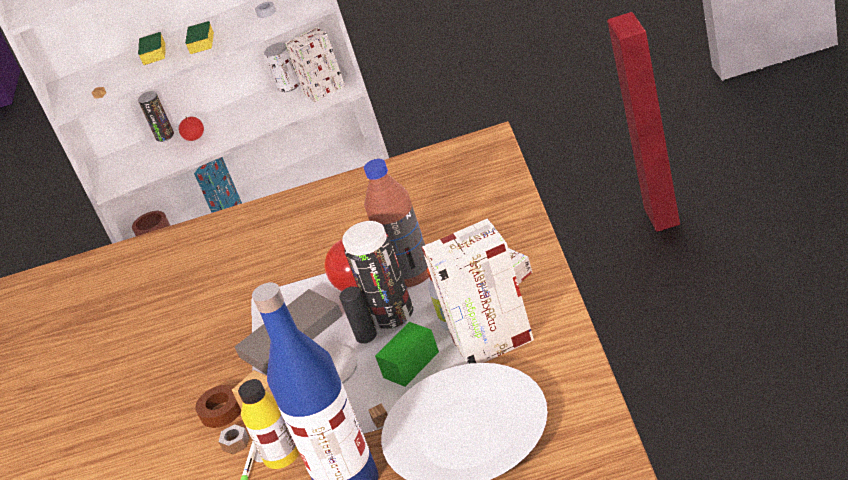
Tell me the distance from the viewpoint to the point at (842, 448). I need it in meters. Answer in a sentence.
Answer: Looking through the camera, the point at (842, 448) is about 2.37 meters away.
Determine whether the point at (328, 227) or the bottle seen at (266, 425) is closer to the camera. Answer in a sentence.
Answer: Looking at the point at (328, 227) and the bottle seen at (266, 425), the camera sits closer to the bottle seen at (266, 425).
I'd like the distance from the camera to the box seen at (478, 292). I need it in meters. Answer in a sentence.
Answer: The depth at the box seen at (478, 292) is 1.56 meters.
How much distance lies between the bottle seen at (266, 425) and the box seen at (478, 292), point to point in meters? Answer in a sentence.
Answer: From the bottle seen at (266, 425) to the box seen at (478, 292) it is 0.30 meters.
